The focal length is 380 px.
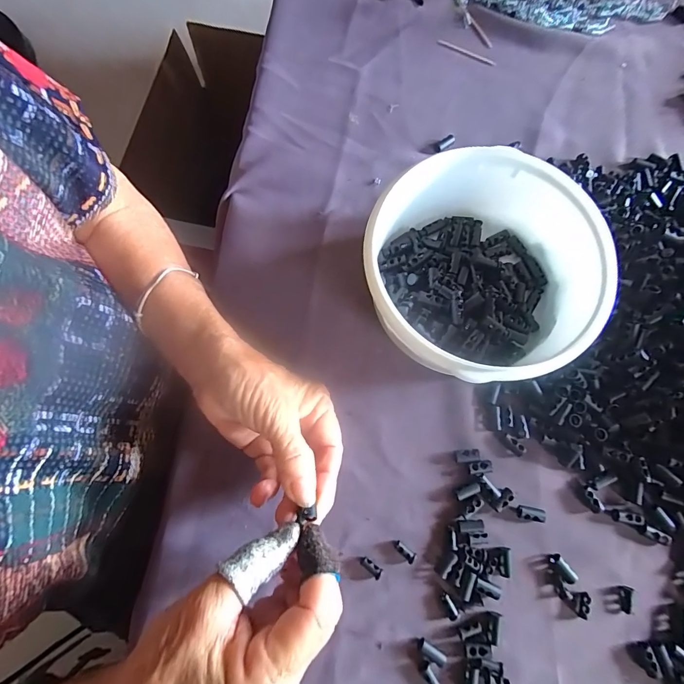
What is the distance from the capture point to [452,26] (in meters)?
0.388

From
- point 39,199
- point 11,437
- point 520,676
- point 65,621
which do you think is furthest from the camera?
point 65,621

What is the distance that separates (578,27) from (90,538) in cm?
63.2

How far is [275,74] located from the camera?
1.221 feet

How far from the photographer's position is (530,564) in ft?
0.897

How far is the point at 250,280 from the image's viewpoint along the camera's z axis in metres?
0.322

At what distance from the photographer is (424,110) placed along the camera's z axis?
0.367m

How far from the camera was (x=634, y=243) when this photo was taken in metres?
0.294

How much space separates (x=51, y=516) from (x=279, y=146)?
33.2 cm

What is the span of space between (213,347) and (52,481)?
0.401ft

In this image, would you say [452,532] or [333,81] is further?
[333,81]

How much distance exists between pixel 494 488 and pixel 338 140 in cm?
32.7

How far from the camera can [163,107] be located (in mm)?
685

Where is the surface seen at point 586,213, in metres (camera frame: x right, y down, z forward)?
(0.164, -0.086, 0.254)

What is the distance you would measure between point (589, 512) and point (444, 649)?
143 millimetres

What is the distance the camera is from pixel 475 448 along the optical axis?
289 mm

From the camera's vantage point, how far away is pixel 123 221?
11.01 inches

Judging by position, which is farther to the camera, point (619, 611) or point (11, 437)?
point (619, 611)

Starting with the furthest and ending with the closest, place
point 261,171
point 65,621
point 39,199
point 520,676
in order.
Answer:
point 65,621, point 261,171, point 520,676, point 39,199

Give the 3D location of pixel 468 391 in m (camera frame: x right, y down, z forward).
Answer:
(0.100, 0.039, 0.299)

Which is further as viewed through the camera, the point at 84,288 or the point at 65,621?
the point at 65,621

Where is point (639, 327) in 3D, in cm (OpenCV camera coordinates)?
(21.4, -1.0, 27.3)

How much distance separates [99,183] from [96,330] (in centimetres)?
10.2
